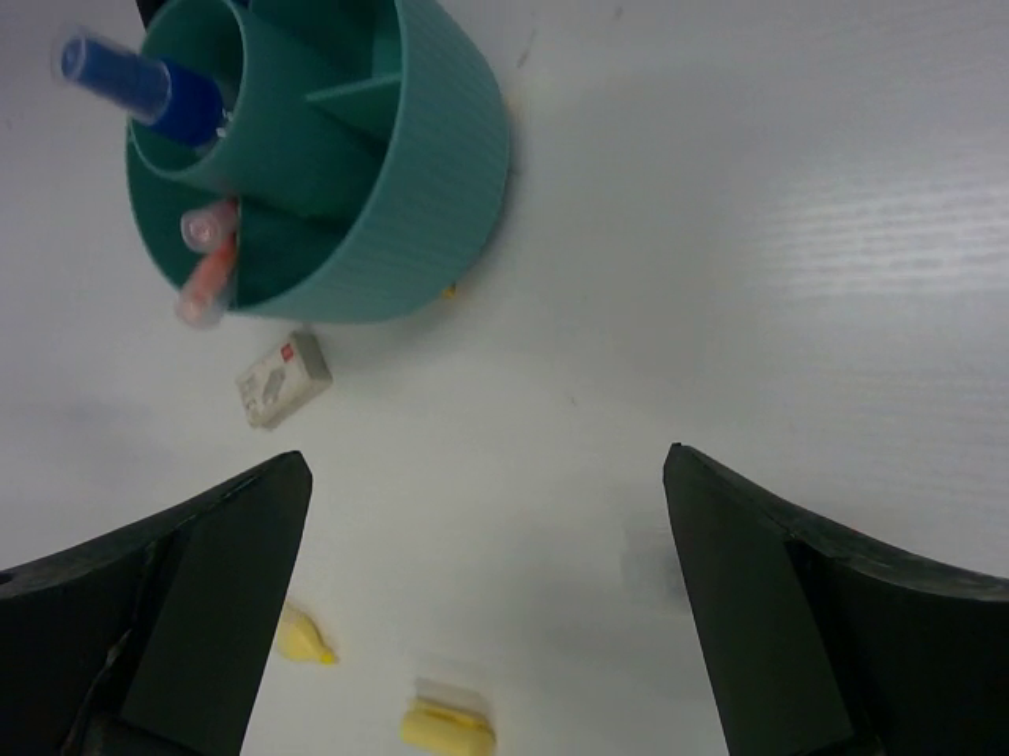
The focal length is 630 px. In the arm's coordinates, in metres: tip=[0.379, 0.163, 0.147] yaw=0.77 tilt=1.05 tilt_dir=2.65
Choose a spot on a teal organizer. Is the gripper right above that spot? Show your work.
Teal organizer: pixel (363, 150)
Spot straight below the gripper: (637, 452)
Gap right in the picture ~ -0.083 m
Gap up in the picture ~ 0.120 m
Picture right, in the arm's axes = (cos(yaw), sin(yaw)) = (cos(0.77), sin(0.77)) = (0.718, 0.696)
Picture up, in the arm's axes = (-sin(yaw), cos(yaw)) = (-0.696, 0.718)
Move = gap right * picture right + gap up * picture up = -0.083 * (0.718, 0.696) + 0.120 * (-0.696, 0.718) = (-0.143, 0.028) m
Goal = tip + move = (0.379, 0.163) + (-0.143, 0.028) = (0.236, 0.191) m
Distance to move = sqrt((-0.143)**2 + 0.028**2) = 0.146 m
Lined up (within 0.02 m)? 0.146 >= 0.02, so no
